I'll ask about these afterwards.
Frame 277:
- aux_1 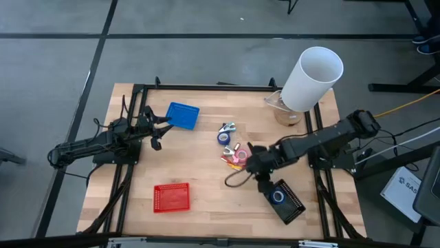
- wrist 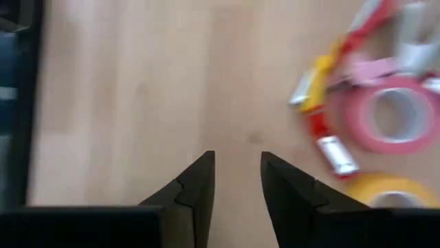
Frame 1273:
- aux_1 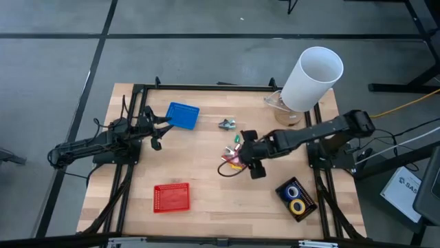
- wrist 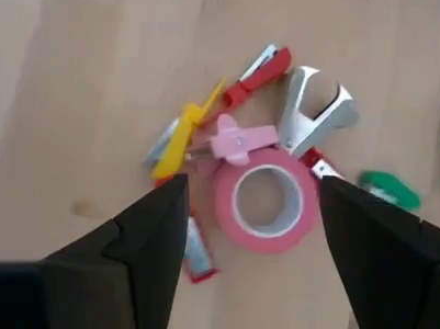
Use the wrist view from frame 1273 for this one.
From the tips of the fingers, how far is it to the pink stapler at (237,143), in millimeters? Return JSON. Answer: {"estimate_mm": 80}
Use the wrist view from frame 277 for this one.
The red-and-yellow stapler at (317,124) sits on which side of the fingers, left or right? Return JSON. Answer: {"estimate": "right"}
